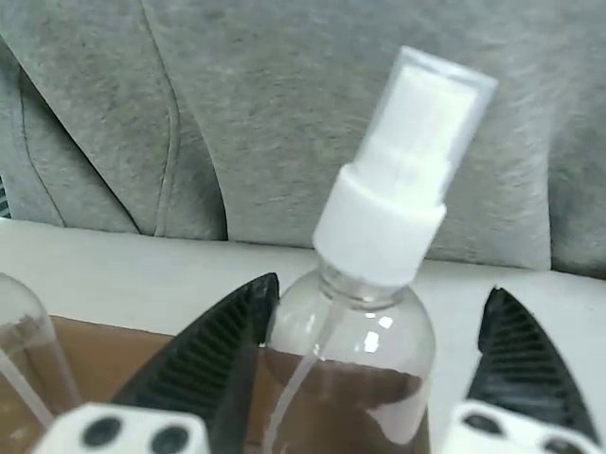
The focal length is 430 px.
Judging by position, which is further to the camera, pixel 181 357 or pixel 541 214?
pixel 541 214

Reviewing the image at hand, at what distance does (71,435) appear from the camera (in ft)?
0.225

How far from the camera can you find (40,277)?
252 mm

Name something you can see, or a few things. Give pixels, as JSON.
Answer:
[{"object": "capped bottle", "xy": [360, 351]}]

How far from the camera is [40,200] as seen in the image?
0.941 feet

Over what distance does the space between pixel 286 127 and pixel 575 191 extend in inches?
5.16

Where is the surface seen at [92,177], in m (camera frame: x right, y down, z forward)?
(-0.133, -0.030, 0.261)

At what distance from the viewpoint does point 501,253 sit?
233mm

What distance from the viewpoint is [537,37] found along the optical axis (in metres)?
0.132

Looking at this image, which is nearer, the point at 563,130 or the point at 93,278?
the point at 563,130

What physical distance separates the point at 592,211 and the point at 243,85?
0.544 feet

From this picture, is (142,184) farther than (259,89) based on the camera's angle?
Yes

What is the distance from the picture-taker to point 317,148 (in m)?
0.186

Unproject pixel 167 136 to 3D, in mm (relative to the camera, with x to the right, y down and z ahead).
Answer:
(-74, -47, 220)

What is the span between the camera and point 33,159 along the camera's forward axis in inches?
10.35

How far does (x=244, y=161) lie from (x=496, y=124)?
110 mm

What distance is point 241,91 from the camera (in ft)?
0.558

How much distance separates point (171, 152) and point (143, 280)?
78mm
